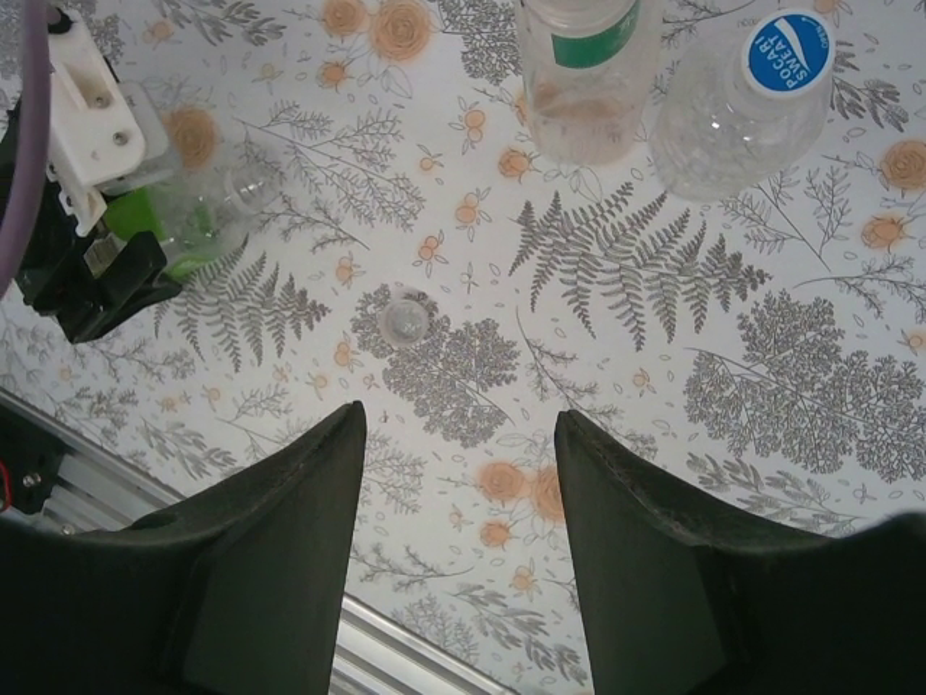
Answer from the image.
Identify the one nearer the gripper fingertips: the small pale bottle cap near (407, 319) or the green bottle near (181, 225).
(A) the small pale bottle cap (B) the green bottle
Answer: A
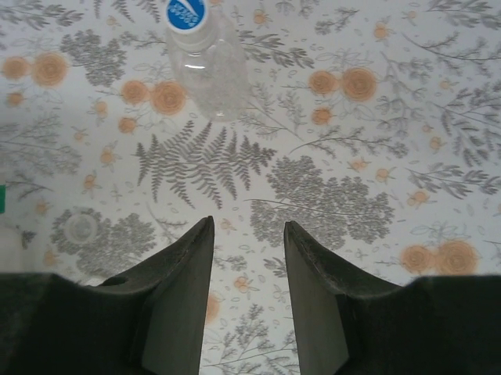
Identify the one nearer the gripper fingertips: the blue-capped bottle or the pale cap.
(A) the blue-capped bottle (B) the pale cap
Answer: A
